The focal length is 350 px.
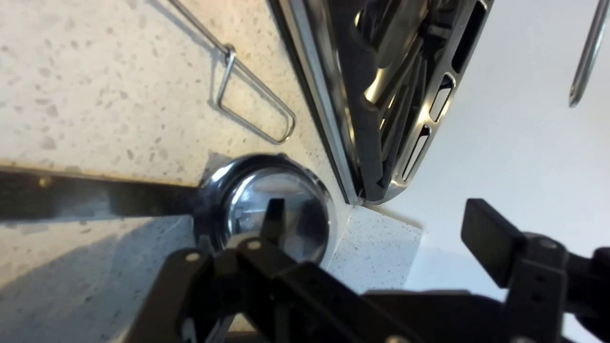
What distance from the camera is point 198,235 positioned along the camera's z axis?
0.557 ft

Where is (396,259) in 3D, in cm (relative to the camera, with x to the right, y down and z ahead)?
(12.0, 11.7, 47.3)

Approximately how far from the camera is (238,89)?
6.63 inches

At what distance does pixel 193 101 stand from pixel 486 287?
1.489 feet

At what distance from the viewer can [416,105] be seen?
1.494 ft

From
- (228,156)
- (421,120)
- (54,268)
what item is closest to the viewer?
(54,268)

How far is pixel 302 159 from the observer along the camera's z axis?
0.888ft

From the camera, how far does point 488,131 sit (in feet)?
1.705

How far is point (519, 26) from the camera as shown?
57.0 centimetres

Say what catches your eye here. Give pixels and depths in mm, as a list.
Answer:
- dark straight handle (109,197): 121 mm
- silver spoon (588,58): 192 mm

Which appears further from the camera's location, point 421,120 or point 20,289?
point 421,120

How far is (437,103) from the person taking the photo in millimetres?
511

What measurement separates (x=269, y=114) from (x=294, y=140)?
0.045 meters

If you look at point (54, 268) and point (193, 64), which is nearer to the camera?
point (54, 268)

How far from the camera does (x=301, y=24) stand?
17.6 cm

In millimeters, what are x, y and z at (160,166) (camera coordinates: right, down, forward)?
(-58, -3, 138)

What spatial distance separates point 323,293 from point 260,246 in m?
0.035

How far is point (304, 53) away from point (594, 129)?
0.503 meters
